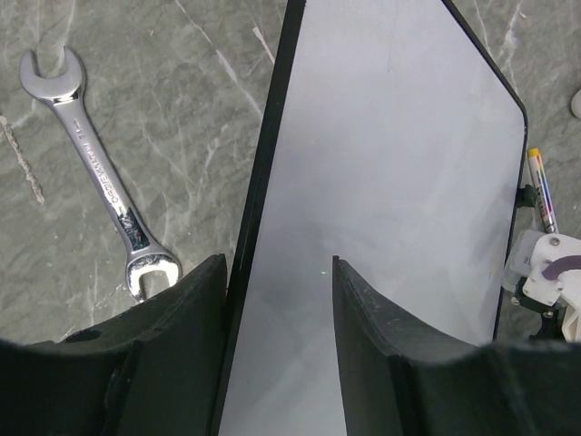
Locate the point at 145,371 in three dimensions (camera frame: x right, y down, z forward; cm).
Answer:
(-2.7, 2.9, 7.4)

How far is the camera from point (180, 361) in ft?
0.304

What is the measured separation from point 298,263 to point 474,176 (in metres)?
0.196

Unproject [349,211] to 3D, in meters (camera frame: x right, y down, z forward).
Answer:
(0.028, -0.003, 0.183)

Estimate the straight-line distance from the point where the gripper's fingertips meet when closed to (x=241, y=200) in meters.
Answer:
0.198

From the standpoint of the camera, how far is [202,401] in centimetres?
11.4

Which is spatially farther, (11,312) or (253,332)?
(11,312)

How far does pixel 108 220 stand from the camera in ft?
1.058

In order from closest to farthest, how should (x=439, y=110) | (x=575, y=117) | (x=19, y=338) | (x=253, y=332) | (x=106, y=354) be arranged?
(x=106, y=354)
(x=253, y=332)
(x=439, y=110)
(x=19, y=338)
(x=575, y=117)

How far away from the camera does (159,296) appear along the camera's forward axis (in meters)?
0.104

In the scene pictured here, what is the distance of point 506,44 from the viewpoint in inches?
15.32

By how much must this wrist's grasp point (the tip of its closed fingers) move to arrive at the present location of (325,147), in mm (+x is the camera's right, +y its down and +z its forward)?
(19, -48, 18)

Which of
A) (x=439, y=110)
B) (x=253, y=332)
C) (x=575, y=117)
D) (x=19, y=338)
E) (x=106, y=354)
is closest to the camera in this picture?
(x=106, y=354)

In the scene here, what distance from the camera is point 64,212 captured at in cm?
31.8

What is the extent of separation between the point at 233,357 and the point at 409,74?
0.559ft

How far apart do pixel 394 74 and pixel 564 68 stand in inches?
12.33

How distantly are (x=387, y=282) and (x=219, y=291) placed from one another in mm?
114

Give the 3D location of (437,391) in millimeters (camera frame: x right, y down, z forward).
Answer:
(17, 21, 46)

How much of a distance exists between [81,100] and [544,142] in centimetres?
43.3

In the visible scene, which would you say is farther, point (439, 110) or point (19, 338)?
point (19, 338)

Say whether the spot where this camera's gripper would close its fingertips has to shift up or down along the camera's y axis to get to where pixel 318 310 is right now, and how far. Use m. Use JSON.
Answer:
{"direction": "down", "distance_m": 0.022}

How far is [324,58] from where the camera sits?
16.2 cm

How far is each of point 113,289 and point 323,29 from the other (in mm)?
262

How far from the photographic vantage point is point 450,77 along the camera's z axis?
24.9cm

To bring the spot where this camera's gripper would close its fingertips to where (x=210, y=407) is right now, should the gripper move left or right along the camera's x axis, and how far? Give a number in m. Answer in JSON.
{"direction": "left", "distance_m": 0.022}

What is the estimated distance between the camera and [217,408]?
135mm

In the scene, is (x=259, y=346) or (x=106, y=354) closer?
(x=106, y=354)
